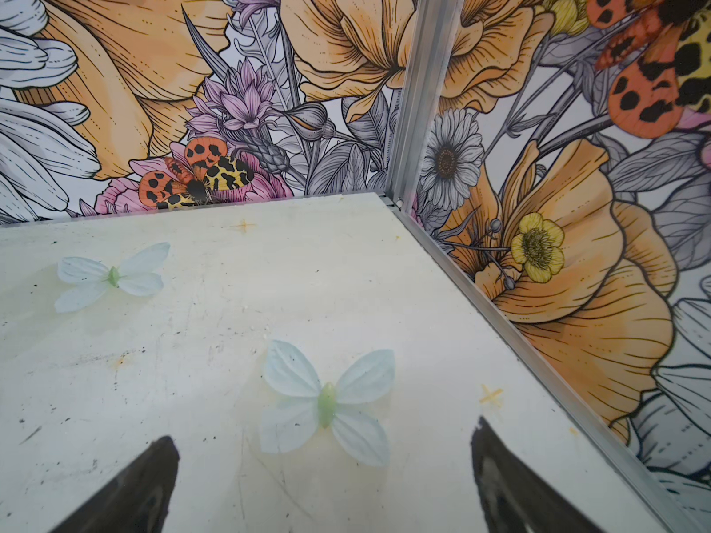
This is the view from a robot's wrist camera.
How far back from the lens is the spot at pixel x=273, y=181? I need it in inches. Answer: I'd say 17.1 inches.
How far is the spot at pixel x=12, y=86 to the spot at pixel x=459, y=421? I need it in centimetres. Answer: Close to 50.5 centimetres.
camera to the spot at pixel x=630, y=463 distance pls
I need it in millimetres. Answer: Its depth is about 212 millimetres.
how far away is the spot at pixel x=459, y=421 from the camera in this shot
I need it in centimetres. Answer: It's about 21.4 centimetres away.
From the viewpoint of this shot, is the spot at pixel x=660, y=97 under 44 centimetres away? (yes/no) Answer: yes
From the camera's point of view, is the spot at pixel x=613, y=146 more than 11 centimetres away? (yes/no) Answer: yes
